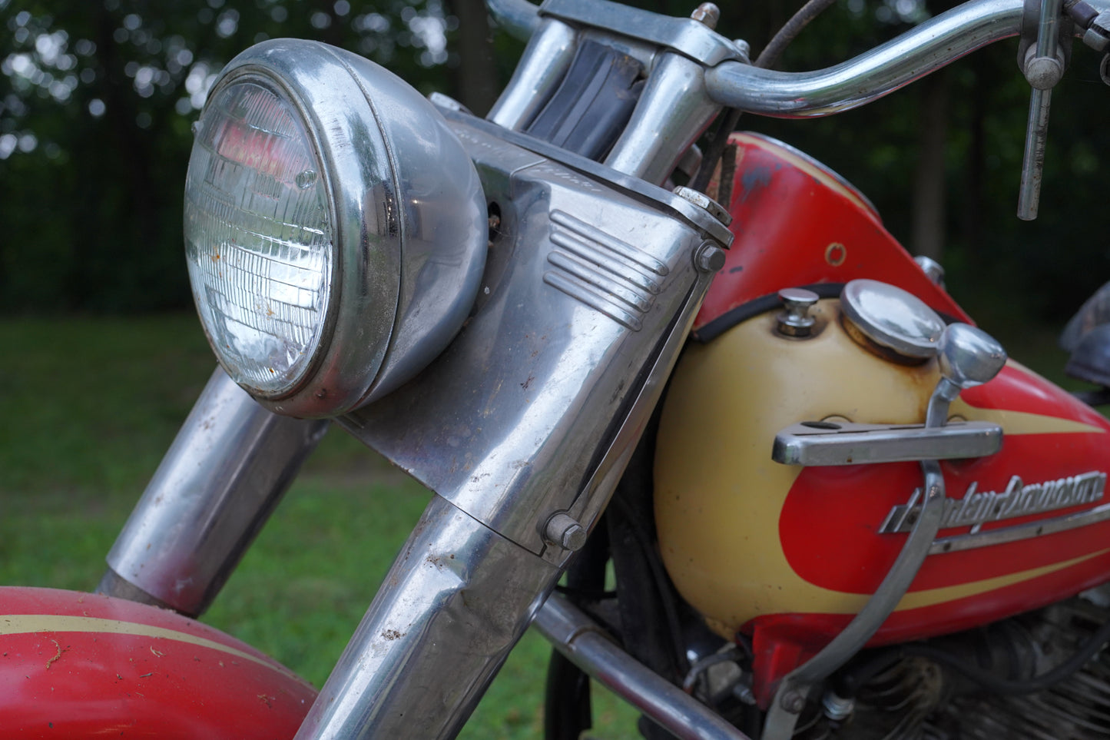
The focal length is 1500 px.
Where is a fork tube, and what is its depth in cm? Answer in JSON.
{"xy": [207, 499], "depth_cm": 98.5}
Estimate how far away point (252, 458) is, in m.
0.990
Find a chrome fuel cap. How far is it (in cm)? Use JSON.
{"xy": [892, 319], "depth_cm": 95.0}
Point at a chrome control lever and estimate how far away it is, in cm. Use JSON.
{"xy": [962, 366], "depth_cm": 89.2}
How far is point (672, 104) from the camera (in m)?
0.889
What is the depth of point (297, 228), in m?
0.787
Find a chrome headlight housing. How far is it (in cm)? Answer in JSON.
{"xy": [327, 229], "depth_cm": 77.1}
